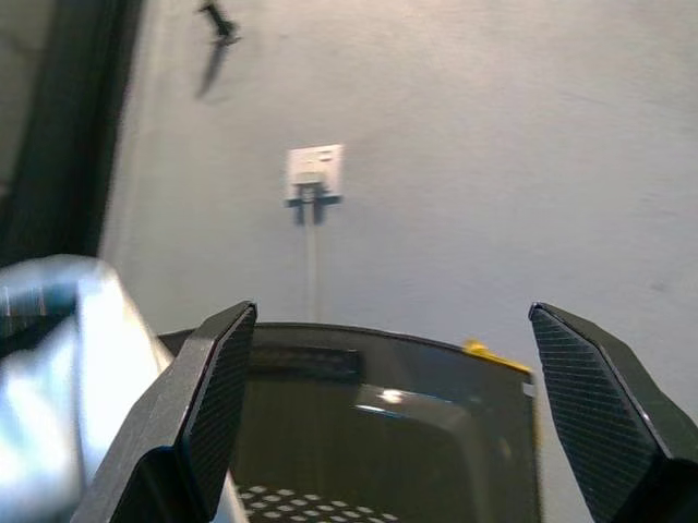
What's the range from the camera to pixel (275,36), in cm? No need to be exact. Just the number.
77
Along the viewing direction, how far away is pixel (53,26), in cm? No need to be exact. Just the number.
76
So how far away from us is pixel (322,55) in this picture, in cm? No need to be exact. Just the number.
73
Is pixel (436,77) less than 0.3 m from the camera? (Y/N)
N
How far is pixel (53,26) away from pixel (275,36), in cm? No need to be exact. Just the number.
38
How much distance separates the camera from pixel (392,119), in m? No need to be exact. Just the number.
0.65
